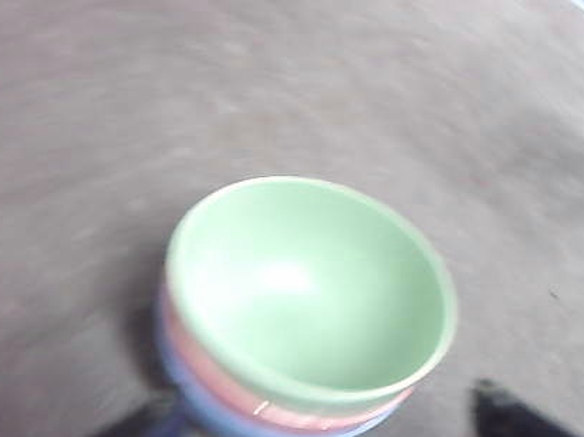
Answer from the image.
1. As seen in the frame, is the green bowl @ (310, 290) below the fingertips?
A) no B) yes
A) no
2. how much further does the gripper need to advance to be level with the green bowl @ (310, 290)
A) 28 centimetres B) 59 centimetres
A) 28 centimetres
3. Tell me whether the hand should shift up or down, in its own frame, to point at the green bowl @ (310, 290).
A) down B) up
A) down
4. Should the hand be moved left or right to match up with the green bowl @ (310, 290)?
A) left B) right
A) left
